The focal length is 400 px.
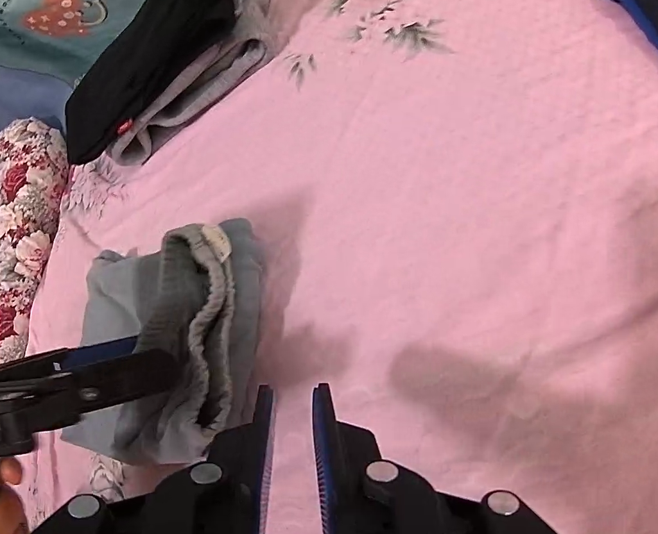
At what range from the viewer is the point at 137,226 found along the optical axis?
0.385m

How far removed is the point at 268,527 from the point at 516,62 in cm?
28.6

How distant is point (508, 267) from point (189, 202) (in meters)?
0.275

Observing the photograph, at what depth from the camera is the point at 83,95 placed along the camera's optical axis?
14.73 inches

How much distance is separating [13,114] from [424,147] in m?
0.868

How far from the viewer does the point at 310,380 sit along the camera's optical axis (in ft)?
0.616

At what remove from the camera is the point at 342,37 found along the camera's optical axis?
0.968ft

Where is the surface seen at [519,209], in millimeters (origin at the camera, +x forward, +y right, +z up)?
(163, 86, 27)

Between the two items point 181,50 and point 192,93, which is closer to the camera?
point 181,50

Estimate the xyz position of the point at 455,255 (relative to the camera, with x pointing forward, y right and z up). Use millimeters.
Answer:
(173, 57, 6)

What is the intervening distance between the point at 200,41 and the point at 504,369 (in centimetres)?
33.6

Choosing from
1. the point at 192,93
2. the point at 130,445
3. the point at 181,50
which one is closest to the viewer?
the point at 130,445

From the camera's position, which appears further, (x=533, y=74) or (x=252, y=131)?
(x=252, y=131)

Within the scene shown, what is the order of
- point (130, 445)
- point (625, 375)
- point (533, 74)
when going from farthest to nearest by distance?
point (533, 74), point (130, 445), point (625, 375)

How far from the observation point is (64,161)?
65.2cm

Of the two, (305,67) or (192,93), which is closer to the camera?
(305,67)

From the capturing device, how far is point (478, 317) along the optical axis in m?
0.155

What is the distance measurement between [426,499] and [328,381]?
0.404ft

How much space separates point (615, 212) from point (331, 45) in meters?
0.260

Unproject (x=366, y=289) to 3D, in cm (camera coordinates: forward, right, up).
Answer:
(19.2, 1.9, -1.1)

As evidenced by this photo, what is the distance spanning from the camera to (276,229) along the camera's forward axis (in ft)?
0.816

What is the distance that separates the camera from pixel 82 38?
54.9 cm

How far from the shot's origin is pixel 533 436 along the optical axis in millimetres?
120
